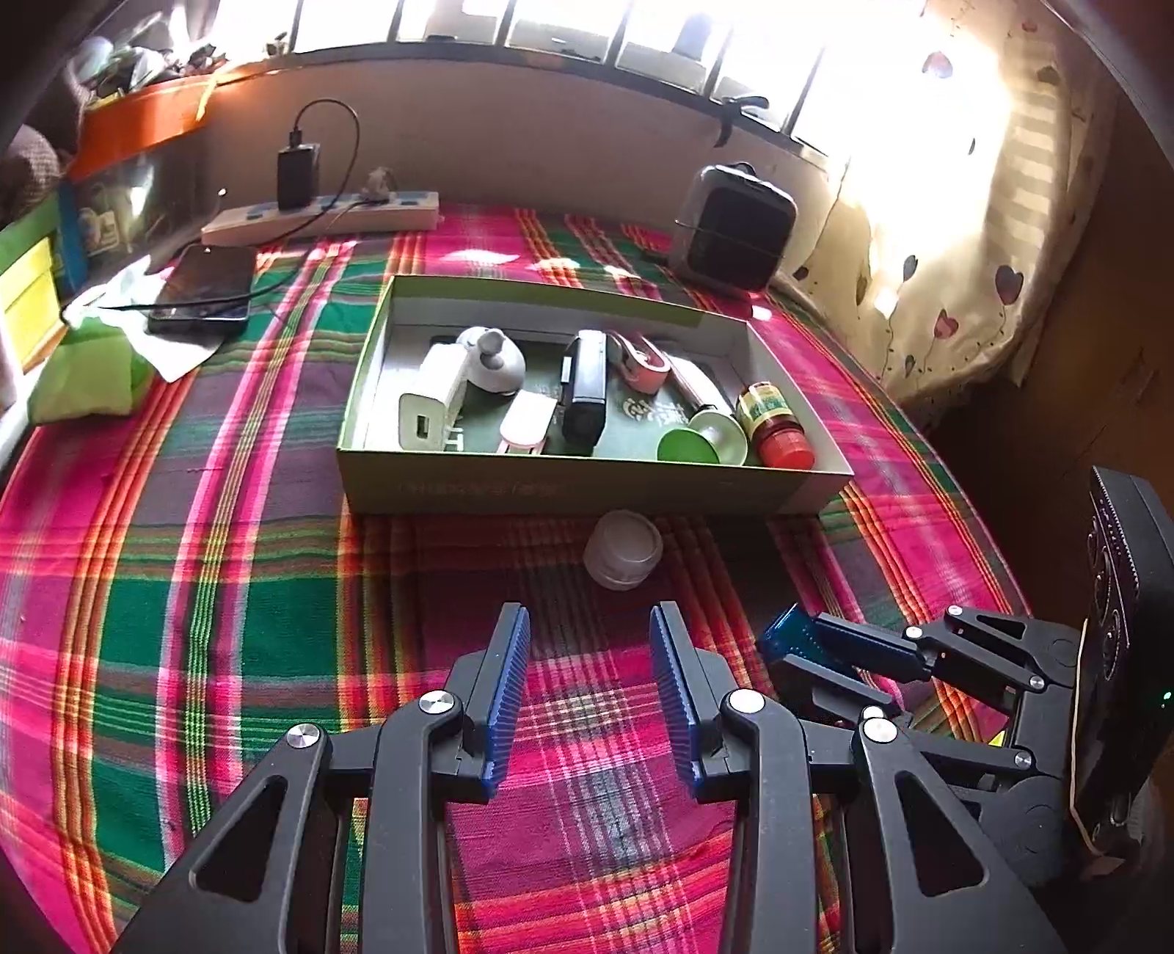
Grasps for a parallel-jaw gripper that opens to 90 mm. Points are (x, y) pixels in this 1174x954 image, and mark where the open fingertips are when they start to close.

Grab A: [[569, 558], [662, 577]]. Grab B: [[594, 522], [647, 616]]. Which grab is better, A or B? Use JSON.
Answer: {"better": "A", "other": "blocked"}

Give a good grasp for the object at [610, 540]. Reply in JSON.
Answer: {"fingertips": [[564, 569], [670, 564]]}

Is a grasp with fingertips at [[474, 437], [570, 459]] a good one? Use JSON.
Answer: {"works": true}

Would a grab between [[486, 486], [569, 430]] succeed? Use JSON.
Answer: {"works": false, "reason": "blocked"}

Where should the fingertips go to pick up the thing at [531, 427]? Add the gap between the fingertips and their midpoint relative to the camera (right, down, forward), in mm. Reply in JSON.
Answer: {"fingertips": [[478, 439], [566, 461]], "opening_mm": 40, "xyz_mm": [-28, -22, 198]}

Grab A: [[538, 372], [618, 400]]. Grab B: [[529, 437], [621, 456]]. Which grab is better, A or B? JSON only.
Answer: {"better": "A", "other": "blocked"}

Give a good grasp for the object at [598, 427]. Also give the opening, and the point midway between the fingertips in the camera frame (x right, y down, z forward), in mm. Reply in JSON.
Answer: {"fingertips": [[533, 389], [615, 404]], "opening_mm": 44, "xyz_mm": [-6, -54, 232]}

